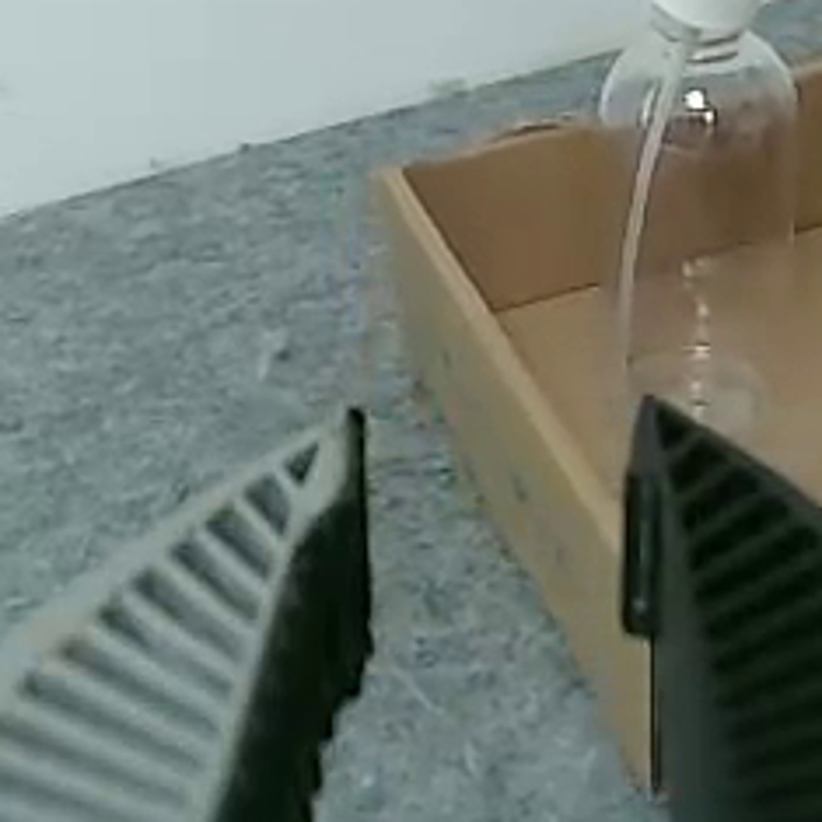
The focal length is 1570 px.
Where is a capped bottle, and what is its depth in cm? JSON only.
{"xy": [701, 120], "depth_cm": 31.9}
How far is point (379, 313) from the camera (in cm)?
42.6
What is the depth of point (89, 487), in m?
0.372
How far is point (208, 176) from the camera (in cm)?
49.9
